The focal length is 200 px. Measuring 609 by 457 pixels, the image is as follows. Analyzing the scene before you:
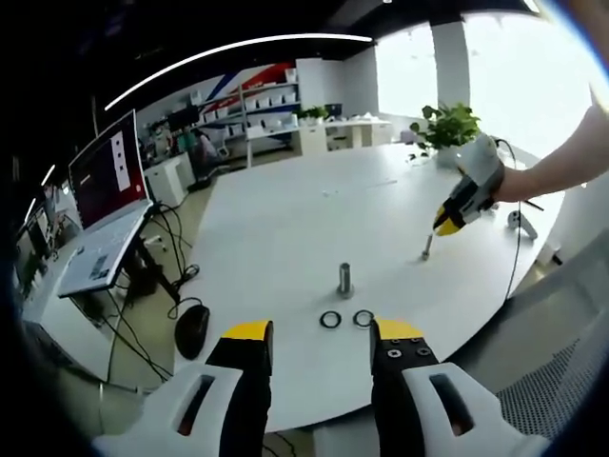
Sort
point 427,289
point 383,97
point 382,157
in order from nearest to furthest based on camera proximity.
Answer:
point 427,289 < point 382,157 < point 383,97

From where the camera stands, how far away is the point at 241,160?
440.4 centimetres

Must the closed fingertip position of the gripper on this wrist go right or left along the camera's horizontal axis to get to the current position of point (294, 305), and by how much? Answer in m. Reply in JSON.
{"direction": "left", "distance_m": 0.039}

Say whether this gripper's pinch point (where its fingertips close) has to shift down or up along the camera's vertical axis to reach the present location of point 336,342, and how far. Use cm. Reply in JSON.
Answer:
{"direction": "down", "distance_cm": 11.3}

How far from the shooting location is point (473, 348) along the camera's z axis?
0.207m

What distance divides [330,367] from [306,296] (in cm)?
13.8

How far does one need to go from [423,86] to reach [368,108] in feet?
5.910

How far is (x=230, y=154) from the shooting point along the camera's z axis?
14.424 feet

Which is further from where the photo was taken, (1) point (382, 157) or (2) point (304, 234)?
(1) point (382, 157)

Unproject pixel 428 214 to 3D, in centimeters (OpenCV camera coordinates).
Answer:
(31.4, -5.2, 51.4)

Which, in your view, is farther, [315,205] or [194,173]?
[194,173]

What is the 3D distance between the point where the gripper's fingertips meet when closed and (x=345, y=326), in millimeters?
197

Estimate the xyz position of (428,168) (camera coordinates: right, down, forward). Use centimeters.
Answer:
(53.0, -30.8, 83.5)

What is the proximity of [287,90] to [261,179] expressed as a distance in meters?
4.730

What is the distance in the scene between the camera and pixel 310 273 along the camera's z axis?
391 mm

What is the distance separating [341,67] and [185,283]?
19.268ft

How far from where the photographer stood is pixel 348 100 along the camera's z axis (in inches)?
175.38

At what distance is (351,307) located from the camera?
1.038 ft

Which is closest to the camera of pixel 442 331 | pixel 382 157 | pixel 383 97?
pixel 442 331

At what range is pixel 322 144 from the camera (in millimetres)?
2869

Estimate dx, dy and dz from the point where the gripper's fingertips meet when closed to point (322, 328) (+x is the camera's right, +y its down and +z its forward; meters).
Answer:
(0.008, 0.099, 0.167)

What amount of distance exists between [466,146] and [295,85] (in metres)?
5.378

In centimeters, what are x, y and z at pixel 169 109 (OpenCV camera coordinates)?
(-390.0, -322.4, 345.8)

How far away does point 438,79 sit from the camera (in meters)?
1.762

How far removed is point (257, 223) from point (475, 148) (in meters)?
0.549

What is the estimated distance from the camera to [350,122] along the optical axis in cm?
298.0

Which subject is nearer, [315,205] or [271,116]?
[315,205]
